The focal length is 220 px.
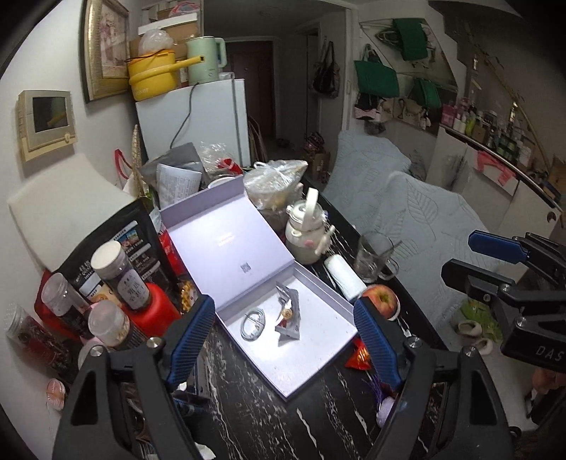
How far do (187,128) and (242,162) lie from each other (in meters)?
0.343

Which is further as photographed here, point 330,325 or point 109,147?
point 109,147

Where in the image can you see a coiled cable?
(253, 324)

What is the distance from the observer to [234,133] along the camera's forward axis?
3.114 ft

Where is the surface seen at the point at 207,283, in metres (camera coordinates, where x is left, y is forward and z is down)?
(0.155, 0.429, 0.092)

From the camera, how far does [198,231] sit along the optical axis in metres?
0.477

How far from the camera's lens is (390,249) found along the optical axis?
0.470 meters

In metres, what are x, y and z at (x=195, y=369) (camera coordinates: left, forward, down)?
(0.152, 0.311, 0.229)

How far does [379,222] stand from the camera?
0.667 metres

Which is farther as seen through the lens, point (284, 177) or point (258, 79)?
point (258, 79)

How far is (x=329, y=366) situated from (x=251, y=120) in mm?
1590

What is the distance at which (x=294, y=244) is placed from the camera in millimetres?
522

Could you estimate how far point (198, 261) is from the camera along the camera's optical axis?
17.55 inches

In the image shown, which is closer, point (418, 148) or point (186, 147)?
point (186, 147)

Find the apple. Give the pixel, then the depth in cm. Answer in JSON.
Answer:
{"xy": [380, 301], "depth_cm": 39.0}

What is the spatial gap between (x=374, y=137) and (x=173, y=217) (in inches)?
35.78

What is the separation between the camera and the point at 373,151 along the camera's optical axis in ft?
2.810

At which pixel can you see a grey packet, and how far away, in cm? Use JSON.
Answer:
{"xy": [288, 315], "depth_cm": 41.6}

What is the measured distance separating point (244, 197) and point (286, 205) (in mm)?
132

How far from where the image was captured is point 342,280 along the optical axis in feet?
1.650
